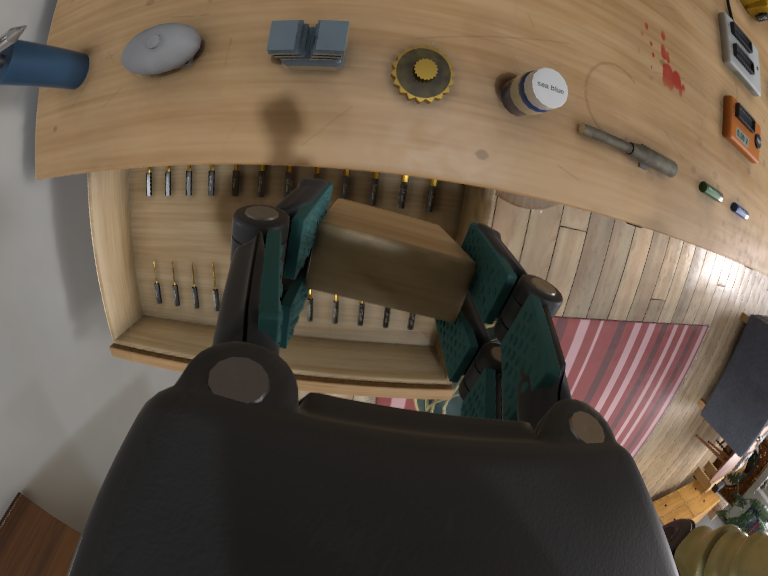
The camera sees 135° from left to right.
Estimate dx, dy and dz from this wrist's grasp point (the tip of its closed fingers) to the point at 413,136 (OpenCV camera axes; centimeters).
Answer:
(2.0, -10.7, 9.6)

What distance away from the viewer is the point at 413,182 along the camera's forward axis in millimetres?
348

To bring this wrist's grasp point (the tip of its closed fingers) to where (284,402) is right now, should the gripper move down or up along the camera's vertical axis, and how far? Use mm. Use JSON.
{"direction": "down", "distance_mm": 21}

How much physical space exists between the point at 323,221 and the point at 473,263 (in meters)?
0.056

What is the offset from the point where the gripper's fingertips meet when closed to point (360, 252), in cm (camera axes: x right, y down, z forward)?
(-1.0, -0.6, -1.7)

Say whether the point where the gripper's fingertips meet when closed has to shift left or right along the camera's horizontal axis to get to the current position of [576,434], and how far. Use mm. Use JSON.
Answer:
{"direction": "right", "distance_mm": 30}

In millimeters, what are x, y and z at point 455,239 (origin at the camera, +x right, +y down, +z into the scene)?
(84, -57, 375)

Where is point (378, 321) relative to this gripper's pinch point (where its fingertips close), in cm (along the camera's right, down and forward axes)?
(-0.9, 4.9, 28.3)

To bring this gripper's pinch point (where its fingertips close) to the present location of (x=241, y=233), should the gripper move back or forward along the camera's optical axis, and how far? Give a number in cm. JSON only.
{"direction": "back", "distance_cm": 5.3}

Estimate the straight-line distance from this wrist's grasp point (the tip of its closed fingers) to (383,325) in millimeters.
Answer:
284

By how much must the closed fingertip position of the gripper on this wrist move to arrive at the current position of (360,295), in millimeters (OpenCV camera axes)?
(-10, 9, -10)

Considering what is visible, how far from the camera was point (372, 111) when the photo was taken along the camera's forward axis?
216 millimetres

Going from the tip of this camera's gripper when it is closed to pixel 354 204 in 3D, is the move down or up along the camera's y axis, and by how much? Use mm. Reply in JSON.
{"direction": "up", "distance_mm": 36}

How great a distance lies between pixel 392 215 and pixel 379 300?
6.0 centimetres

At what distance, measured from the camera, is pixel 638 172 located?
23.7 centimetres

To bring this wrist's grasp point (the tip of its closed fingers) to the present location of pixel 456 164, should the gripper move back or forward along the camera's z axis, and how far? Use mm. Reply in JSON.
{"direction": "forward", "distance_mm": 105}

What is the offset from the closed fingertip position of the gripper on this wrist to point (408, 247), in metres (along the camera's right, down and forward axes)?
(0.007, -0.008, -0.016)

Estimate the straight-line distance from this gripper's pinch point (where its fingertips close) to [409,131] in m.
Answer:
0.146

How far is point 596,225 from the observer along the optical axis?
3.537 feet

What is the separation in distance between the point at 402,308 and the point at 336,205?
5.9 centimetres
